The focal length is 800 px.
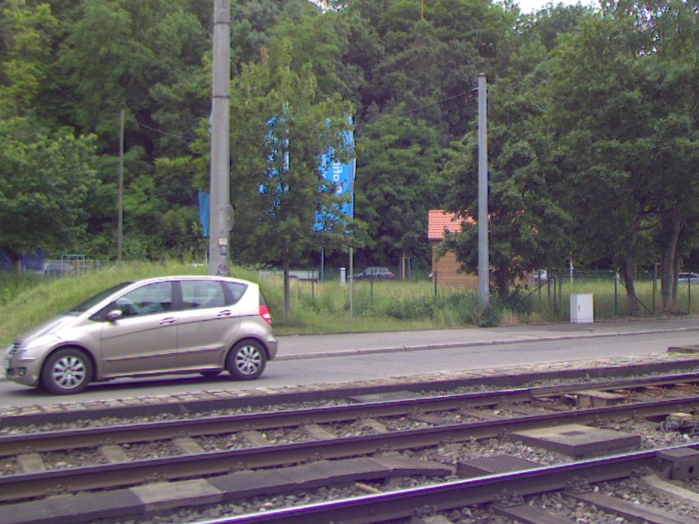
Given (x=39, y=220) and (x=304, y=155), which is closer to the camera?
(x=304, y=155)

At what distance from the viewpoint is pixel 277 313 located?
1242 centimetres

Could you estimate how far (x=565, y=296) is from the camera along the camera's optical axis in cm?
2654

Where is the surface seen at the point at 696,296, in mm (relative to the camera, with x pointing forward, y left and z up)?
(31527, -14041, -1334)

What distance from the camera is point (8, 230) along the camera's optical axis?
35.5m

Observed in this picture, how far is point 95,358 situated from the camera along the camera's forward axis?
36.3ft

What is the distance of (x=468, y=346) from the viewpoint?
1616cm

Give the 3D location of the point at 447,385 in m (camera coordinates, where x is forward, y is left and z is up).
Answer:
(9.94, -1.23, -1.49)

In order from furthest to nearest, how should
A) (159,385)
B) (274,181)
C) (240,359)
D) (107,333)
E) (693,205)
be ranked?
(693,205)
(274,181)
(240,359)
(107,333)
(159,385)

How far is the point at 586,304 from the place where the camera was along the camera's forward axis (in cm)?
2671

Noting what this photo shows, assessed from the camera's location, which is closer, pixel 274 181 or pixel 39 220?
pixel 274 181

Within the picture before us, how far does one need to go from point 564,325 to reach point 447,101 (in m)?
54.5

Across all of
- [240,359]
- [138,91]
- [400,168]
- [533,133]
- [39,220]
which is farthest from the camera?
[138,91]

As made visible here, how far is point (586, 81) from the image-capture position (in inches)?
1024

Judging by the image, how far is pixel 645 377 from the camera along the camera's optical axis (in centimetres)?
1054

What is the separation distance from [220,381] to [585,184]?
18.8 metres

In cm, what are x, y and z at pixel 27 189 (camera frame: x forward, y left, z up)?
(3511, 1377, 302)

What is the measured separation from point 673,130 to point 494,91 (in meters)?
6.02

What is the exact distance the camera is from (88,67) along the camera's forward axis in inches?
2696

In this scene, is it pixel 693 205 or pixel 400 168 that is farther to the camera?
pixel 400 168

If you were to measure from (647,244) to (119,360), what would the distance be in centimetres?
2293

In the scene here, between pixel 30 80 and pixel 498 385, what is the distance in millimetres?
65509

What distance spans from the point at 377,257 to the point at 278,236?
42383mm
